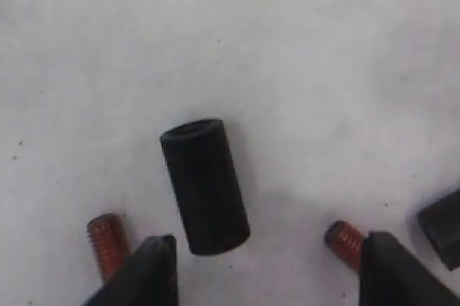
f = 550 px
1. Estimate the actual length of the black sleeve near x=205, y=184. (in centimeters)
Somewhere around 3.8 cm.
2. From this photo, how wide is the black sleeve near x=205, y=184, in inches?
Probably around 0.7 in.
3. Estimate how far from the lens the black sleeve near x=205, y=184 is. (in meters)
Close to 0.148 m.
